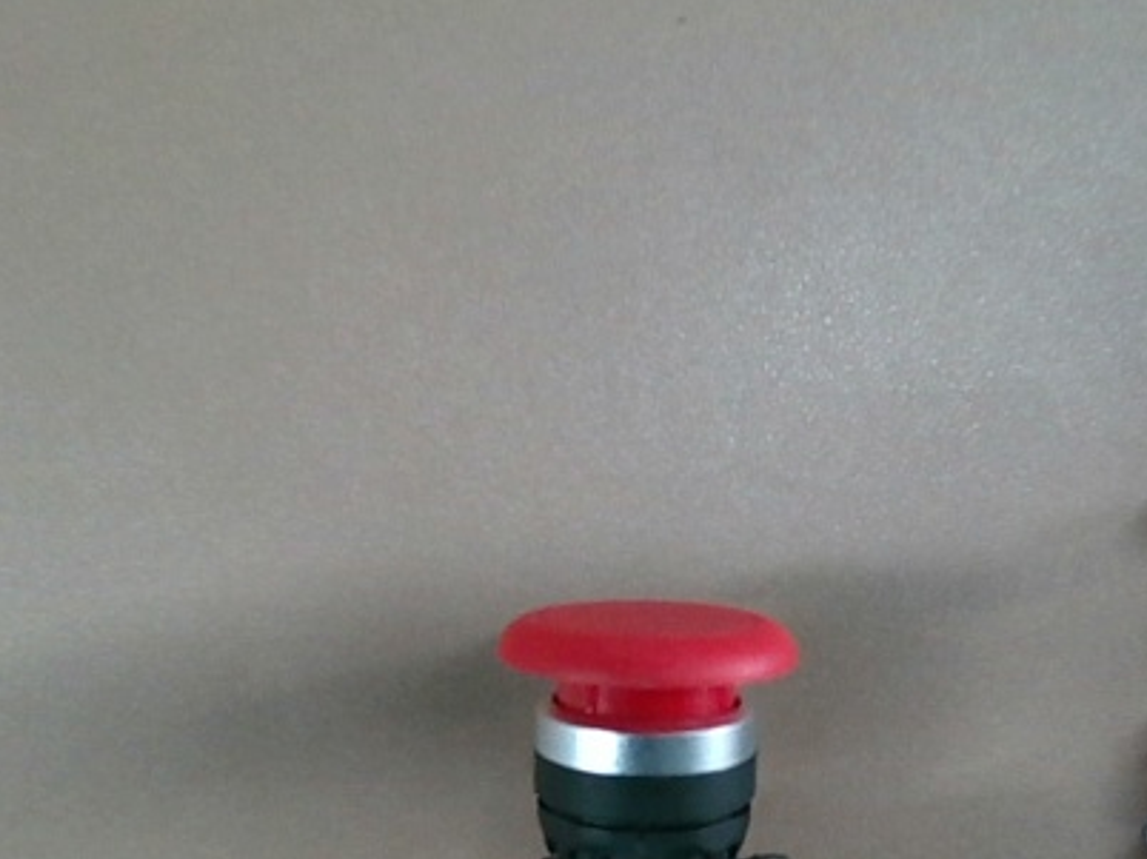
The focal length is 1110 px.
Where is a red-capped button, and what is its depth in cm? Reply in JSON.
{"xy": [634, 666], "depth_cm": 13.2}
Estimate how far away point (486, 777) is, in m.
0.186
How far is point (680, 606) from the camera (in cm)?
15.6
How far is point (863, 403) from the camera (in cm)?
18.0
